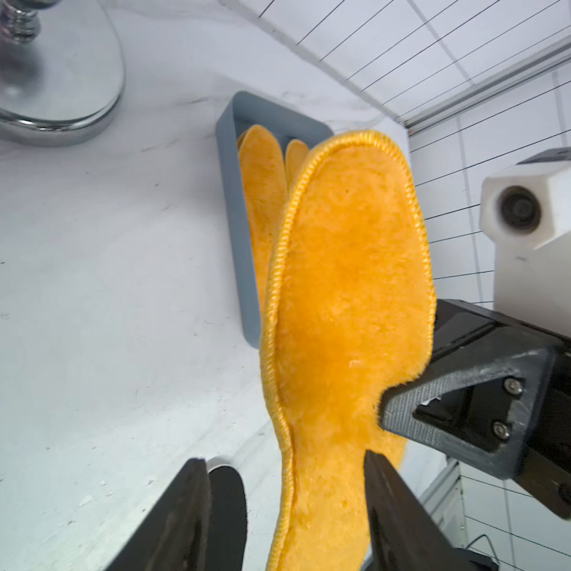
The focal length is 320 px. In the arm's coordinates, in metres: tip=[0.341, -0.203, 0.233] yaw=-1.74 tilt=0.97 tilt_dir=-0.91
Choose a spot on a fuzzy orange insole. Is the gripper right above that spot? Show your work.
Fuzzy orange insole: at (349, 306)
Going straight down, the gripper lands at: (77, 397)
Error right in the image ≈ 0.026 m
Error up in the image ≈ 0.046 m
Image right, in the arm's axes = (cos(yaw), sin(yaw)) = (cos(-1.74), sin(-1.74)) = (-0.168, -0.986)
Image up, in the arm's axes = (-sin(yaw), cos(yaw)) = (0.986, -0.168)
Move = error right · image right + error up · image up = 0.026 · (-0.168, -0.986) + 0.046 · (0.986, -0.168) = (0.041, -0.033) m
Goal = tip + move = (0.341, -0.203) + (0.041, -0.033) = (0.382, -0.236) m
Distance to move = √(0.041² + (-0.033)²) = 0.053 m
Lined up (within 0.02 m)? 0.053 ≥ 0.02, so no
